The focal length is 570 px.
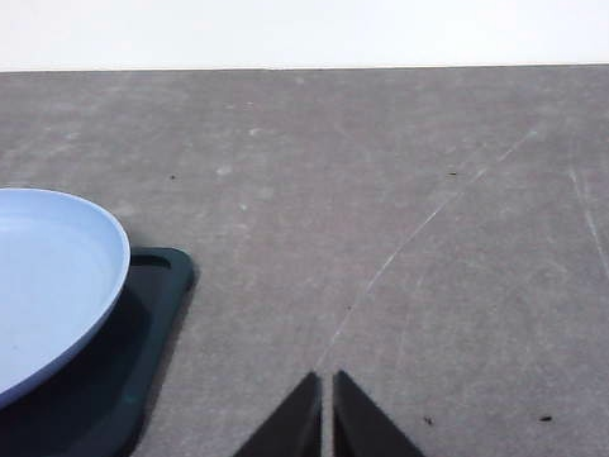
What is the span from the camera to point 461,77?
67.7cm

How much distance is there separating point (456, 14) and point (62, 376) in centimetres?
59.2

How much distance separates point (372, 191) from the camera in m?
0.442

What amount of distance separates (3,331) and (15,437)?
75 mm

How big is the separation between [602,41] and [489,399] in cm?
58.7

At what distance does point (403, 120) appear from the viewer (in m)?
0.566

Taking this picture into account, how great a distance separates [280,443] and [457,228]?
326 mm

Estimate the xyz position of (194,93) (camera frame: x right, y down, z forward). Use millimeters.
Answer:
(-122, -151, 651)

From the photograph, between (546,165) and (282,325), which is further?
(546,165)

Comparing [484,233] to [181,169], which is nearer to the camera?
[484,233]

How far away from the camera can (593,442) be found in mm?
241

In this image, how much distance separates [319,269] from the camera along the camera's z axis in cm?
35.8

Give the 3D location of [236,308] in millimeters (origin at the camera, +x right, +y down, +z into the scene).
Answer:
(-39, 46, 327)

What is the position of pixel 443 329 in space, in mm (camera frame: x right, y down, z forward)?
(76, 55, 306)

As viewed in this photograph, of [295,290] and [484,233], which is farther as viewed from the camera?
[484,233]

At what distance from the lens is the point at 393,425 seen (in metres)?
0.096

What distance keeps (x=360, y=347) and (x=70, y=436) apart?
0.464 feet

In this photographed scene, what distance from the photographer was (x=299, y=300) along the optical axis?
0.331 m

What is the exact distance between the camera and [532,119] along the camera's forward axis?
1.843 feet

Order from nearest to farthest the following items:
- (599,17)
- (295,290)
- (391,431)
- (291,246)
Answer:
(391,431)
(295,290)
(291,246)
(599,17)

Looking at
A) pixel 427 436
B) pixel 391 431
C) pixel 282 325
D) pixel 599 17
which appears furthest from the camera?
pixel 599 17

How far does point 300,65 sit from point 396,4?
0.133 meters

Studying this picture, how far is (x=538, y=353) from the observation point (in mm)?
288
